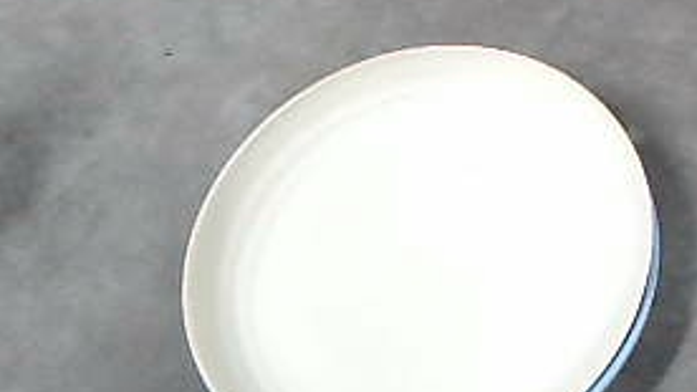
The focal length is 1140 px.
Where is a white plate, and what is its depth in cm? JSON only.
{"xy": [420, 264], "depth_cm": 49.0}
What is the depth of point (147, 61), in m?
0.627
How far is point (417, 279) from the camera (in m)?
0.486
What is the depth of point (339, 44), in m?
0.594
